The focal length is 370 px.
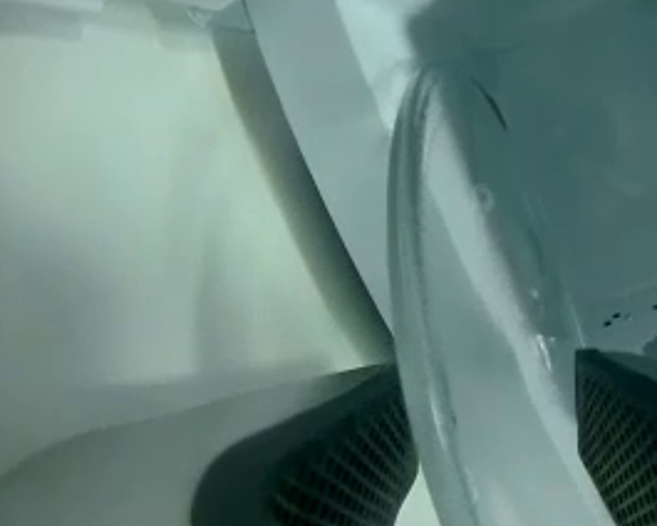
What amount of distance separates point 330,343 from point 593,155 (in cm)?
28.5

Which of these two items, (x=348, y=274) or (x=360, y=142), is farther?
(x=348, y=274)

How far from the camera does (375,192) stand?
0.400 feet

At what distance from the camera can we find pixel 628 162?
0.249 m

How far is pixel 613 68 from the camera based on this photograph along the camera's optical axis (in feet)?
0.731

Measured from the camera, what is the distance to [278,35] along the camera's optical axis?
101 millimetres

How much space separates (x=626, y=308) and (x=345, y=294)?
0.307 meters

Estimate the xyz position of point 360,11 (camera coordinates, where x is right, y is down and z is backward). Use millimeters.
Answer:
(4, -75, -100)

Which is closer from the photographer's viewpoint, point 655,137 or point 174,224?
point 174,224

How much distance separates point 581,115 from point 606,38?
74 millimetres

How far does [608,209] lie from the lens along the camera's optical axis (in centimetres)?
27.6

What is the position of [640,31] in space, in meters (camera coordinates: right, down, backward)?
(0.245, -0.194, -0.195)

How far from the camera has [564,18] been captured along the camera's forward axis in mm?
217

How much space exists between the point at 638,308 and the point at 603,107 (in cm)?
20.3

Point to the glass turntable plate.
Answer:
(474, 343)

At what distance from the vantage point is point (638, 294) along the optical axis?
29.0cm

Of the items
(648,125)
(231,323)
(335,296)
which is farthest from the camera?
(648,125)

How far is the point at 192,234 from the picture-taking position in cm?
11.3
